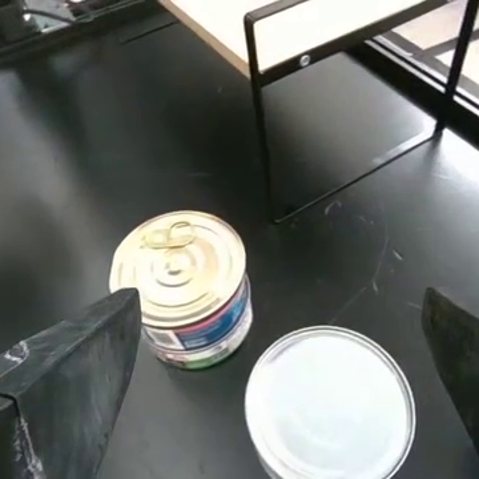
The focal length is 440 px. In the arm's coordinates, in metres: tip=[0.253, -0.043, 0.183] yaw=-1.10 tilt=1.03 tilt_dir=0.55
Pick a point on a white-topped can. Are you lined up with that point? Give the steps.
White-topped can: pixel (330, 398)
Where the gripper would land, going straight down: (308, 439)
Gap right in the picture ≈ 0.013 m
Gap up in the picture ≈ 0.019 m
Picture right, in the arm's axes = (cos(yaw), sin(yaw)) = (cos(-1.10), sin(-1.10)) = (0.454, -0.891)
Picture up, in the arm's axes = (-sin(yaw), cos(yaw)) = (0.891, 0.454)
Move = gap right × picture right + gap up × picture up = 0.013 × (0.454, -0.891) + 0.019 × (0.891, 0.454) = (0.023, -0.003) m
Target = tip + move = (0.253, -0.043) + (0.023, -0.003) = (0.276, -0.046) m
Length of the move = √(0.023² + (-0.003)²) = 0.023 m
Lined up (within 0.02 m)? 0.023 ≥ 0.02, so no
